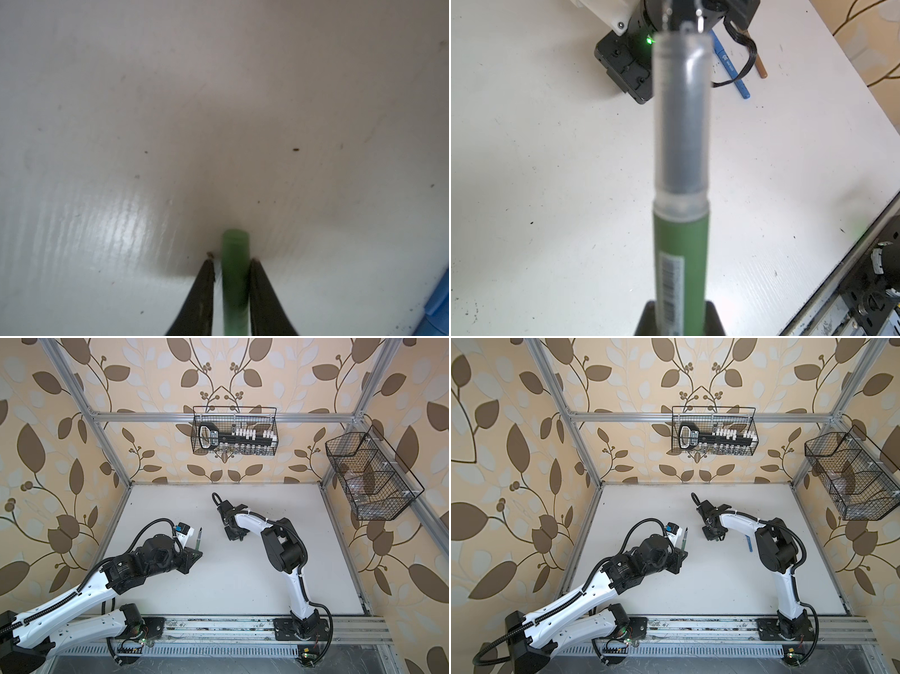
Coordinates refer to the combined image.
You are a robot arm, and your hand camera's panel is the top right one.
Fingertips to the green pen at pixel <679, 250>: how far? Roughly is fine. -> 5 centimeters
